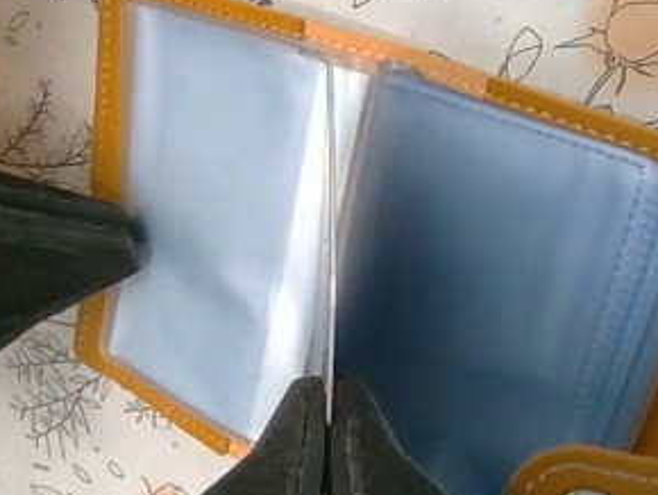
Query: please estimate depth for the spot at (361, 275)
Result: 176 millimetres
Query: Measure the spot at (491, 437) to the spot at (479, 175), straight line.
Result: 47 millimetres
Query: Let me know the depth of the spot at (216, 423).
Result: 214 millimetres
